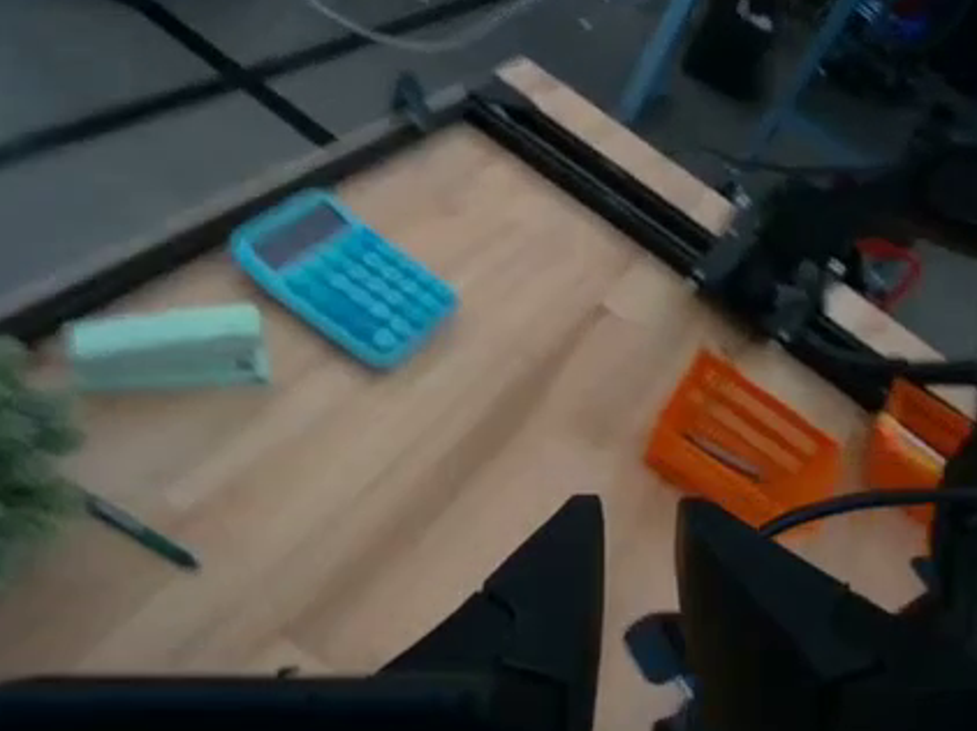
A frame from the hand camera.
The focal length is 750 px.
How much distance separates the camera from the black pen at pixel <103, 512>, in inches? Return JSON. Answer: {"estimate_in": 17}
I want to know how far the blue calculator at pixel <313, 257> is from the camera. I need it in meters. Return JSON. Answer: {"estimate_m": 0.59}
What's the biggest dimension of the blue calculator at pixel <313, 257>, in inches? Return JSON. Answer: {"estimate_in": 6}
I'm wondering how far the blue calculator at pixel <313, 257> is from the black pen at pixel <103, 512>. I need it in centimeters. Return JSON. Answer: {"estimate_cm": 25}
